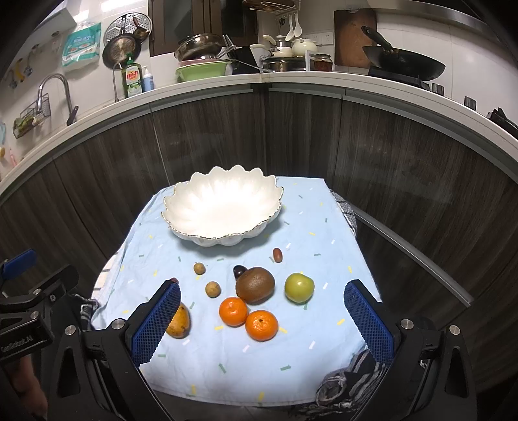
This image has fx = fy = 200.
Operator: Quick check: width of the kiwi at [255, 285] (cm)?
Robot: Maybe 6.3 centimeters.
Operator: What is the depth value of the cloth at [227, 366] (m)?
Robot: 0.226 meters from the camera.
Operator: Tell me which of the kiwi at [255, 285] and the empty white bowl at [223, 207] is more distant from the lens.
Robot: The empty white bowl, I'd say.
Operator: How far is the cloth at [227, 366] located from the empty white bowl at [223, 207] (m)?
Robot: 0.376 meters
